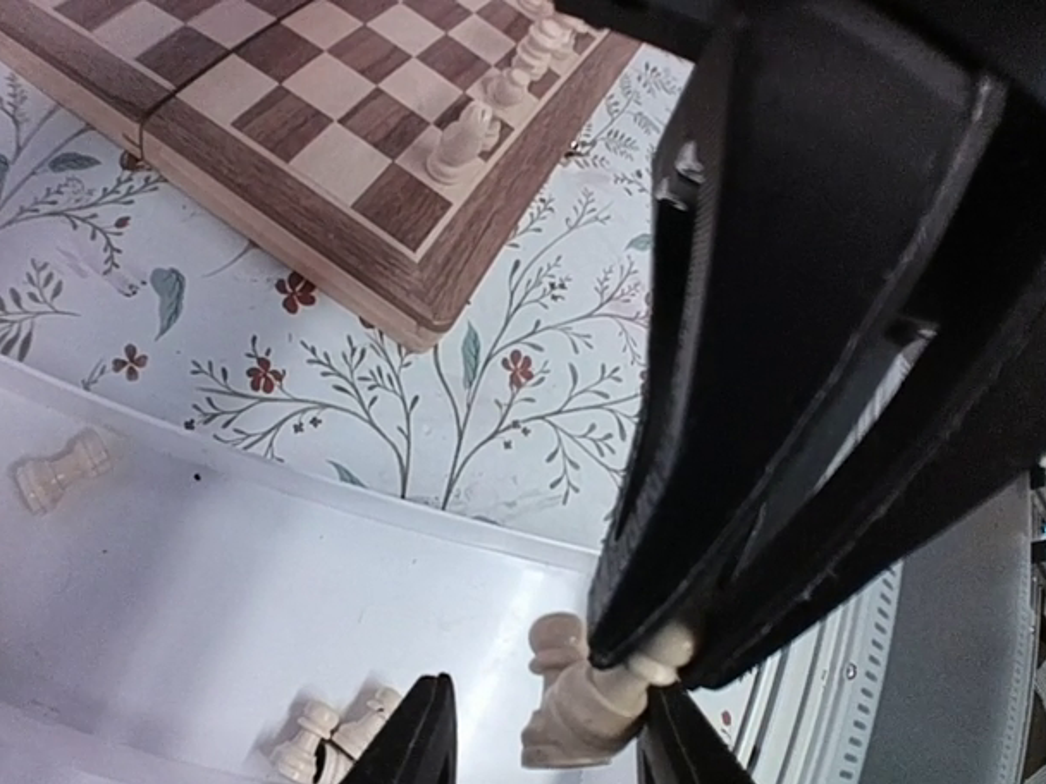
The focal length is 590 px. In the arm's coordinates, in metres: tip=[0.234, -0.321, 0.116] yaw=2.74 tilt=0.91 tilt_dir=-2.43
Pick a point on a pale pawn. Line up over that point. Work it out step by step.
Pale pawn: pixel (458, 147)
Where the gripper would land: (546, 700)
Error right in the picture ≈ -0.002 m
Error up in the picture ≈ 0.178 m
Picture right, in the arm's axes = (cos(yaw), sin(yaw)) = (cos(2.74), sin(2.74)) = (-0.920, 0.391)
Picture up, in the arm's axes = (-sin(yaw), cos(yaw)) = (-0.391, -0.920)
Move = error right × picture right + error up × picture up = -0.002 × (-0.920, 0.391) + 0.178 × (-0.391, -0.920) = (-0.068, -0.165) m
Target = tip + move = (0.234, -0.321) + (-0.068, -0.165) = (0.166, -0.486) m
Distance to move = √((-0.068)² + (-0.165)²) = 0.178 m
Lined up to begin with (within 0.02 m)? 0.178 ≥ 0.02, so no
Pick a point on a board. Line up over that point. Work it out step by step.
Board: pixel (305, 112)
Where the gripper would land: (546, 700)
Error right in the picture ≈ -0.061 m
Error up in the picture ≈ 0.192 m
Picture right, in the arm's axes = (cos(yaw), sin(yaw)) = (cos(2.74), sin(2.74)) = (-0.920, 0.391)
Picture up, in the arm's axes = (-sin(yaw), cos(yaw)) = (-0.391, -0.920)
Move = error right × picture right + error up × picture up = -0.061 × (-0.920, 0.391) + 0.192 × (-0.391, -0.920) = (-0.019, -0.200) m
Target = tip + move = (0.234, -0.321) + (-0.019, -0.200) = (0.215, -0.521) m
Distance to move = √((-0.019)² + (-0.200)²) = 0.201 m
Lined up to begin with (within 0.02 m)? 0.201 ≥ 0.02, so no
